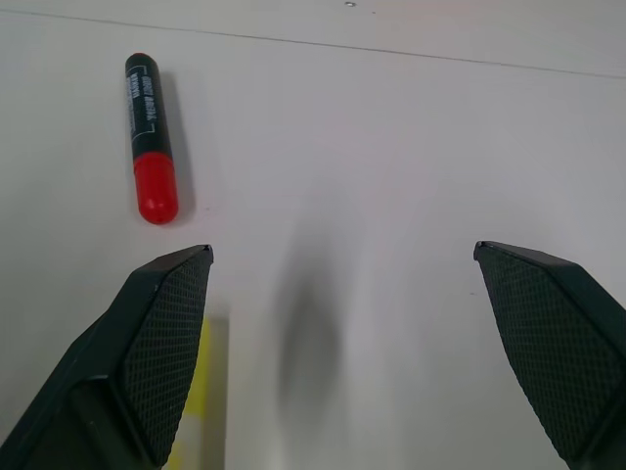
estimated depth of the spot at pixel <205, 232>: 16.6 cm
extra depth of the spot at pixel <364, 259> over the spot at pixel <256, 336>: 2.1 cm
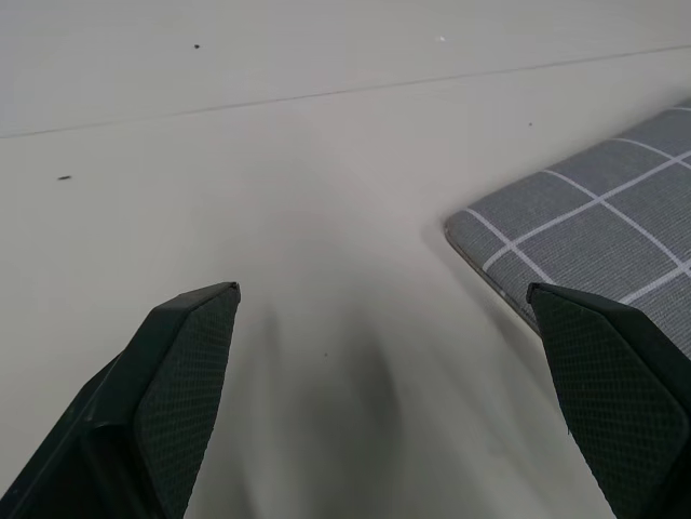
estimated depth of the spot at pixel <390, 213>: 16.6 cm
